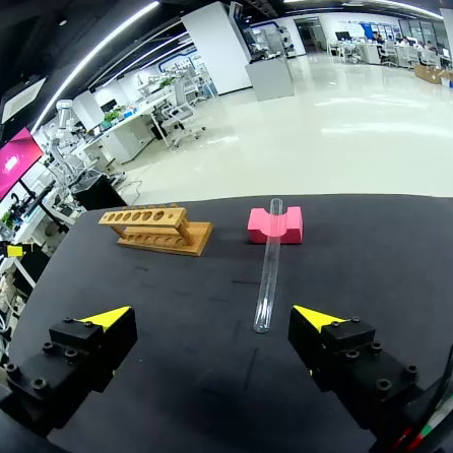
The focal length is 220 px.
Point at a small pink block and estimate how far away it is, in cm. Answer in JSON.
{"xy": [288, 227], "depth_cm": 29.3}
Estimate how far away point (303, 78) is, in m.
3.354
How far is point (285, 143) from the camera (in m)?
2.006
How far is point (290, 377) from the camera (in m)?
0.196
